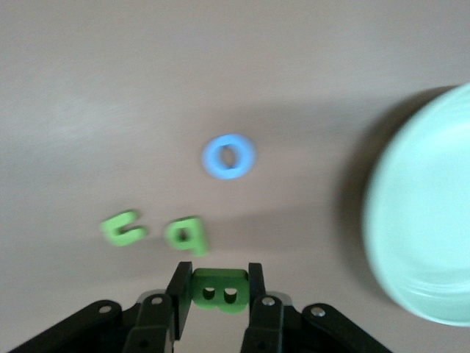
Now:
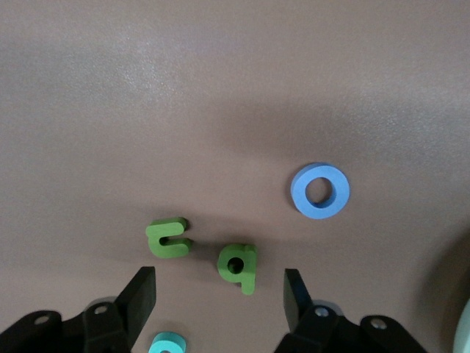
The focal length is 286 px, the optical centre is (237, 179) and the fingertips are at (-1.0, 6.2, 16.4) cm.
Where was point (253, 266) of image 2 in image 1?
[198, 231]
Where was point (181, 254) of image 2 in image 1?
[136, 238]
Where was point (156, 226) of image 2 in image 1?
[108, 221]
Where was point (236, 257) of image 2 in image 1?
[181, 227]
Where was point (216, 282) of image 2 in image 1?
[173, 254]
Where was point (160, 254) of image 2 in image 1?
[118, 243]
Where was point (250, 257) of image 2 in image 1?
[192, 225]
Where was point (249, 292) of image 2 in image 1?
[202, 254]
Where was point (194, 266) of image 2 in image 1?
[150, 244]
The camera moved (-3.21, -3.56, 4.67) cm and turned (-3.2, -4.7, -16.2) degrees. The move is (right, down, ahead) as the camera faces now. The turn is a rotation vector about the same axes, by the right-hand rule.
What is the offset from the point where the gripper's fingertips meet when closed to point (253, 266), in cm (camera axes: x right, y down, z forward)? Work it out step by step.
In image 1: (198, 231)
Lens distortion: small
With the camera's turn undone = (198, 231) rotated by (3.2, 4.7, 16.2) degrees = (211, 205)
Parallax in y = 205 - 266 = -61 px
Pixels from centre = 205 - 179 = 26 px
Depth = (focal length × move down - pixels from centre × move ahead) / parallax = (286 × (-3.56) - 26 × 4.67) / (-61) = (-1018.16 - 121.42) / (-61) = -1139.58 / (-61) = 18.7 cm
Right of the camera = (x - centre x) × depth / focal length = (253 - 237) × 18.7 / 286 = 1.0 cm
Down from the camera = (y - centre y) × depth / focal length = (266 - 179) × 18.7 / 286 = 5.7 cm
Offset = (right, down, depth) - fingertips = (1.0, 5.7, 18.7) - (-1.0, 6.2, 16.4) = (2.0, -0.5, 2.3) cm
Would the fingertips close on that exact spot? no
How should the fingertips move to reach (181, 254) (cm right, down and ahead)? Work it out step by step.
In image 1: (136, 238)
Lens distortion: small
With the camera's turn undone = (136, 238) rotated by (3.2, 4.7, 16.2) degrees = (152, 194)
Parallax in y = 194 - 254 = -60 px
Pixels from centre = 194 - 179 = 15 px
Depth = (focal length × move down - pixels from centre × move ahead) / parallax = (286 × (-3.56) - 15 × 4.67) / (-60) = (-1018.16 - 70.05) / (-60) = -1088.21 / (-60) = 18.1 cm
Right of the camera = (x - centre x) × depth / focal length = (181 - 237) × 18.1 / 286 = -3.5 cm
Down from the camera = (y - centre y) × depth / focal length = (254 - 179) × 18.1 / 286 = 4.7 cm
Offset = (right, down, depth) - fingertips = (-3.5, 4.7, 18.1) - (-1.0, 6.2, 16.4) = (-2.5, -1.5, 1.7) cm
Would the fingertips close on that exact spot? no
